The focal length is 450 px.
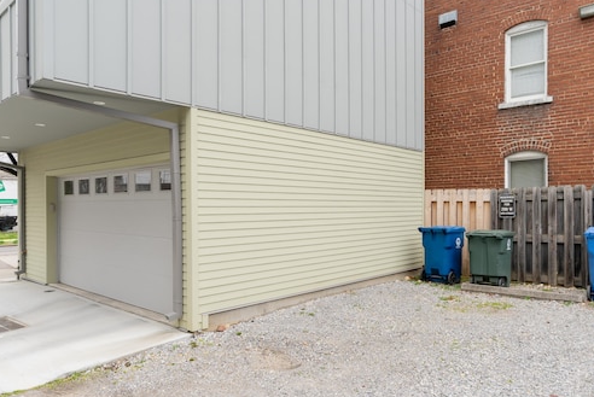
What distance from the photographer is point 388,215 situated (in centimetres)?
896

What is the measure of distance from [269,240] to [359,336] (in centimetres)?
186

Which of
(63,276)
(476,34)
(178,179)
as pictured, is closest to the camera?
(178,179)

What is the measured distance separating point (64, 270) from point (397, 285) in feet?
21.3

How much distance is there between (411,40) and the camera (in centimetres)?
977

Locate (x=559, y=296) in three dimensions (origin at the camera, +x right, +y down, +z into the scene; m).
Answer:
(4.13, 1.54, 7.11)

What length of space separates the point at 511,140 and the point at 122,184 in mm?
8216

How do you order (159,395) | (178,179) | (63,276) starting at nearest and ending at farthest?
1. (159,395)
2. (178,179)
3. (63,276)

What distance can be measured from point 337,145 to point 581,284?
4.83m

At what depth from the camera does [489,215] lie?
8.87 metres

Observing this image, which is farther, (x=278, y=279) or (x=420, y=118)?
(x=420, y=118)

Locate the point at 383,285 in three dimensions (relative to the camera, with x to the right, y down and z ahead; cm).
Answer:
(163, 164, 853)

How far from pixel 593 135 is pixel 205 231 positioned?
8.16 m

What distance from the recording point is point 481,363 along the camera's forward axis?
4481 millimetres

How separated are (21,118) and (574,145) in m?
10.1

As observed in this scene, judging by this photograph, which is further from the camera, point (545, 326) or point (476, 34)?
point (476, 34)

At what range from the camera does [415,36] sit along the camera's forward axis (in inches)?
392

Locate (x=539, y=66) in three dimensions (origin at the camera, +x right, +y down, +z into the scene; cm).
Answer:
(532, -289, 999)

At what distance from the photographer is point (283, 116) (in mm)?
6702

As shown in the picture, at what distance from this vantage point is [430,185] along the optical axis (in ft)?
38.1

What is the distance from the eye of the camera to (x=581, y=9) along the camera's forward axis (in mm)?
9316

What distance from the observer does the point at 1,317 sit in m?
6.65

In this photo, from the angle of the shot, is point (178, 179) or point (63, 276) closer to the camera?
point (178, 179)
